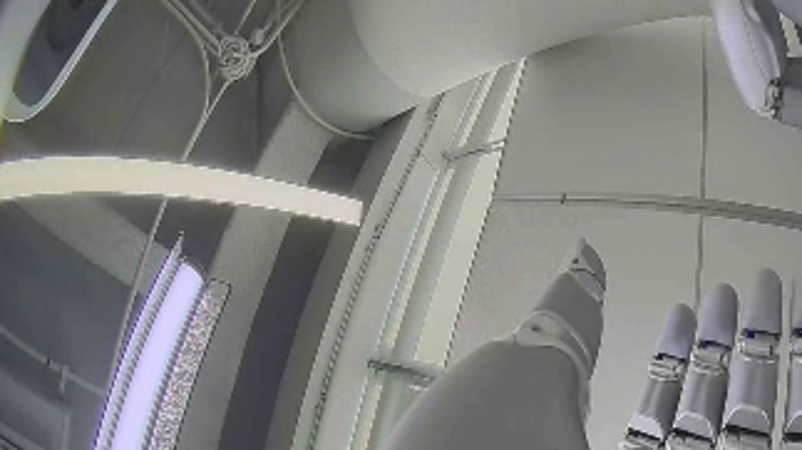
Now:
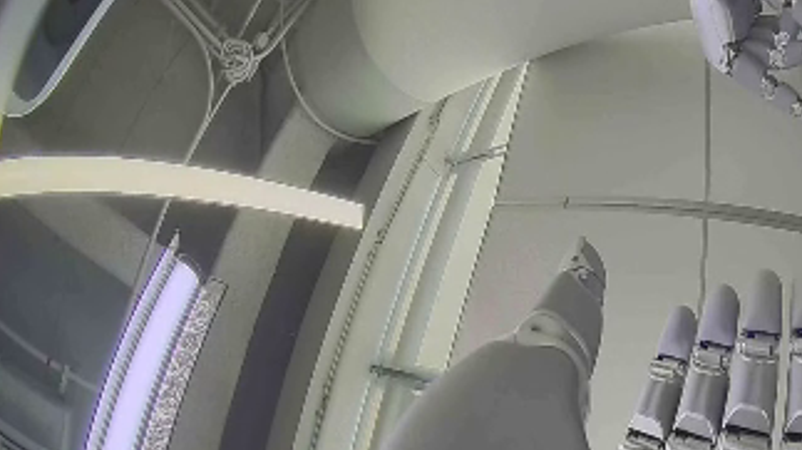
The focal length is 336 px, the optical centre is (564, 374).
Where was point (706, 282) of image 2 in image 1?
[701, 279]
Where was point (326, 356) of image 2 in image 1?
[325, 352]
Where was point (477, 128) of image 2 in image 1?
[475, 123]
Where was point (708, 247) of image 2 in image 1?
[703, 244]
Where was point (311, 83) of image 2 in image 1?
[308, 79]
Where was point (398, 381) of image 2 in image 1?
[396, 376]
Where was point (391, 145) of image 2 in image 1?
[388, 140]
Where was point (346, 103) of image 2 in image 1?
[343, 98]
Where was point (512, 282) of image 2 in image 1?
[510, 278]
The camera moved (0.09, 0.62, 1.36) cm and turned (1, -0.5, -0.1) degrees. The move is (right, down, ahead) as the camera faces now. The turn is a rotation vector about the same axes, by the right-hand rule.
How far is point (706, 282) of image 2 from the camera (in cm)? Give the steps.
Same point in image 1: (701, 279)
Lens distortion: too large to triangulate
Depth by eye ≈ 96.2 cm
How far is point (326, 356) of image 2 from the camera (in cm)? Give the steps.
Same point in image 1: (325, 352)
Lens distortion: too large to triangulate
Depth by eye ≈ 147.4 cm
